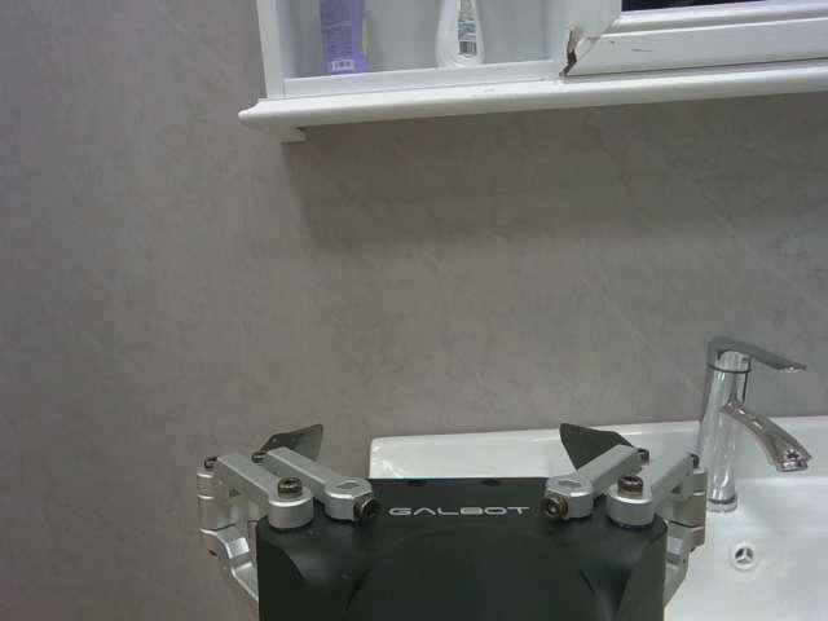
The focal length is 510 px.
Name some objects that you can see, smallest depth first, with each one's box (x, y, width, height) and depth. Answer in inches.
1. white bottle: [436, 0, 49, 67], 19.3 in
2. purple bottle: [320, 0, 49, 75], 19.3 in
3. chrome faucet: [699, 336, 112, 176], 20.7 in
4. white sink: [370, 417, 458, 204], 20.8 in
5. white wall cabinet: [239, 0, 589, 141], 21.9 in

